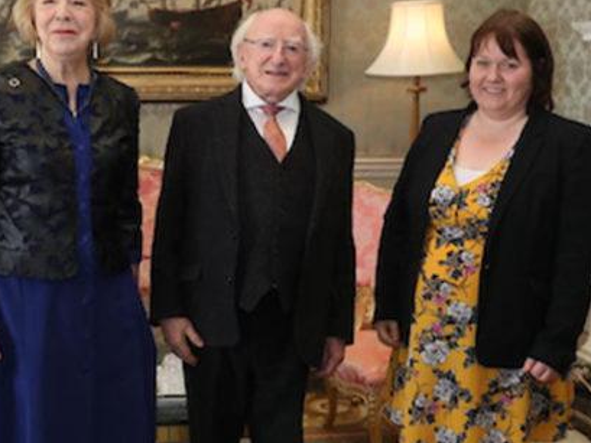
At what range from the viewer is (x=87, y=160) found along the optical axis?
1.88m

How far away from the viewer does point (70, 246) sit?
1.86 metres

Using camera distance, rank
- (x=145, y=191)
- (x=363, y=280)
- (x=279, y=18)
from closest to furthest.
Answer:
(x=279, y=18) < (x=363, y=280) < (x=145, y=191)

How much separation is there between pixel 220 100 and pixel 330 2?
115 inches

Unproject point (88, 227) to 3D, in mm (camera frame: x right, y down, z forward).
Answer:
(-426, 12, 1889)

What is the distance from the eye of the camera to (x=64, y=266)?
185 cm

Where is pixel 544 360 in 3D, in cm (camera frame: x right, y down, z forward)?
(53, 30, 198)

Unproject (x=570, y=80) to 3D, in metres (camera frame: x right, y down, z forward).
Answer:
(1.34, -0.69, 4.53)

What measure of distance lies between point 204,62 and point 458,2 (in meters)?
1.43

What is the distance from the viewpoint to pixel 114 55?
182 inches

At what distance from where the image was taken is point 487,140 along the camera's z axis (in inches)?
81.7

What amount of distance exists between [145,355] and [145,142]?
289 centimetres

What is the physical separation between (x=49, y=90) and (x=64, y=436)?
72cm

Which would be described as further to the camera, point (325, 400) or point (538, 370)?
point (325, 400)

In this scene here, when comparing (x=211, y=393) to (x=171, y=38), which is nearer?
(x=211, y=393)

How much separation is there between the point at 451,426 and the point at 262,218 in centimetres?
64

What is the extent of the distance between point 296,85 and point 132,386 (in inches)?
29.7

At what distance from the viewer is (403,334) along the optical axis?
84.9 inches

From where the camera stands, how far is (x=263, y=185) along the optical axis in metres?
1.99

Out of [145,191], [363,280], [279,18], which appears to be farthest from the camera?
[145,191]

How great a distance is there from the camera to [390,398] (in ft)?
7.32

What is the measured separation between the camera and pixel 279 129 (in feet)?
6.69

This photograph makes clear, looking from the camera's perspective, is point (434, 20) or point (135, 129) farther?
point (434, 20)
